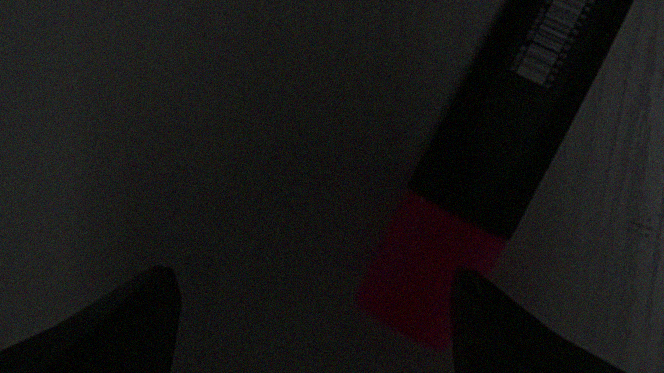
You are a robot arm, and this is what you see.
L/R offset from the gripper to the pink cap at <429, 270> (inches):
right: 1.0
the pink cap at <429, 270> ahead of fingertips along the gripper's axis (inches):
0.6
